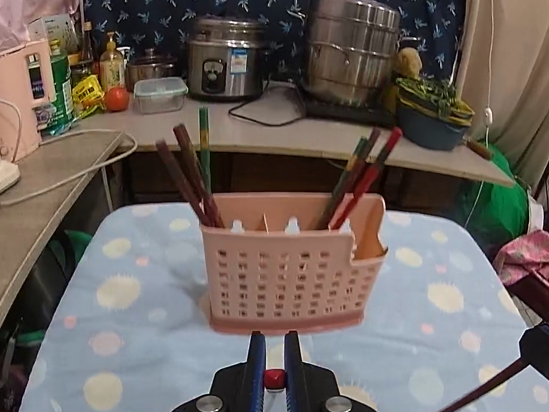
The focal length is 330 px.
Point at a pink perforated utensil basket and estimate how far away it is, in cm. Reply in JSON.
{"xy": [272, 280], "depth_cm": 32.1}
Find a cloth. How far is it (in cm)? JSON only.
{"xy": [128, 347], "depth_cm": 34.0}
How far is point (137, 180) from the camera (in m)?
0.840
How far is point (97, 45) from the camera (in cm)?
94.4
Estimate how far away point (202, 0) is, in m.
0.893
